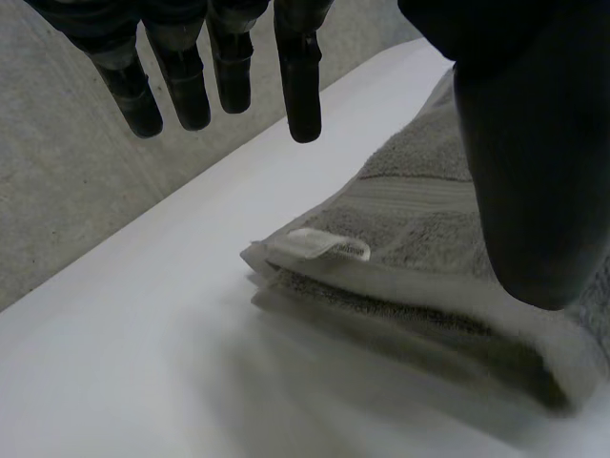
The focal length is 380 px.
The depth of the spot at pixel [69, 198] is 54.7 cm.
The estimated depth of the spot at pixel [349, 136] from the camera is 49.2 cm.
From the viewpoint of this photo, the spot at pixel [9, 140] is 49.3 cm away.
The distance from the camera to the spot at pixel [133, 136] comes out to 59.0 cm.
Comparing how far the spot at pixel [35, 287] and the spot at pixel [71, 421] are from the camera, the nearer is the spot at pixel [71, 421].
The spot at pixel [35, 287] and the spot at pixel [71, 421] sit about 34.6 cm from each other.
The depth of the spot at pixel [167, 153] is 62.6 cm.
